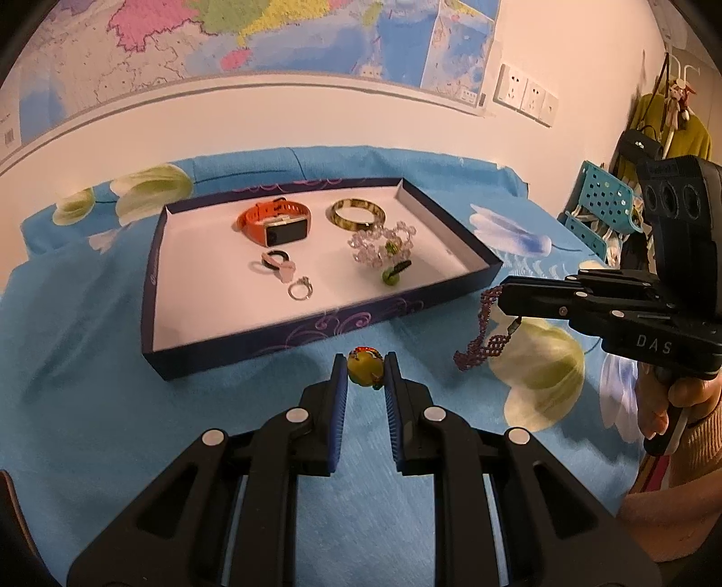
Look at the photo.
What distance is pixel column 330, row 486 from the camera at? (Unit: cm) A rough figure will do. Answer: 12 centimeters
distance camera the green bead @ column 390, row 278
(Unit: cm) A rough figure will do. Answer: 23 centimeters
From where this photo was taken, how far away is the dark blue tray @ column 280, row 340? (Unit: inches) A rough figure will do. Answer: 7 inches
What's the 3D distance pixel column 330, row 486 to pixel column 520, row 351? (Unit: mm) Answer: 184 millimeters
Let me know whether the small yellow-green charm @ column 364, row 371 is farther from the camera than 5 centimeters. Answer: yes
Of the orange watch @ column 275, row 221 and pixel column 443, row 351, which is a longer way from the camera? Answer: the orange watch @ column 275, row 221
